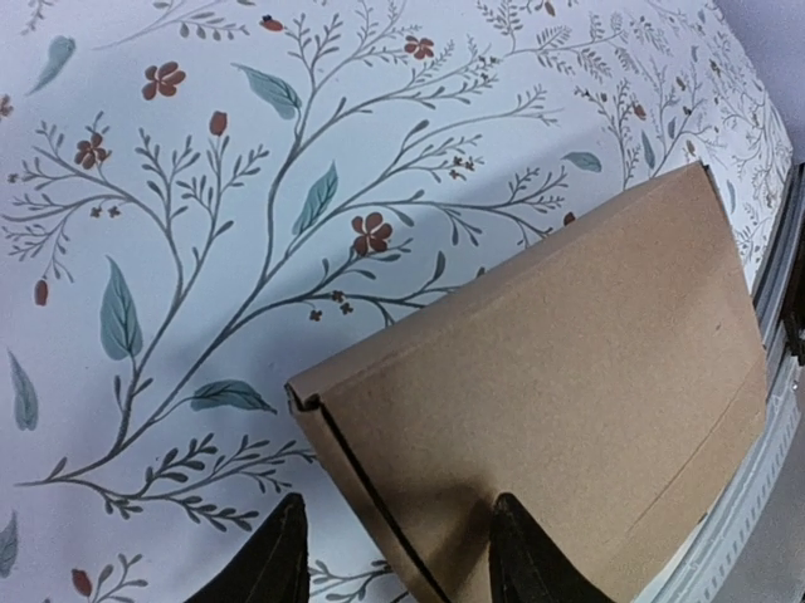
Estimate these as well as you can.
The cardboard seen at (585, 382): lateral and vertical shift needed to align the TCP? [inches] Leave out the unit. Use signs: + is right and down. (+2.0, -0.8)
Move the end effector until it points at the sheet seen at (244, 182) — how far in each direction, sideways and vertical? [inches] Leave out the unit. Positive means right and down. (-2.0, -2.5)
distance from camera to the sheet? [inches] Leave out the unit. 5.2
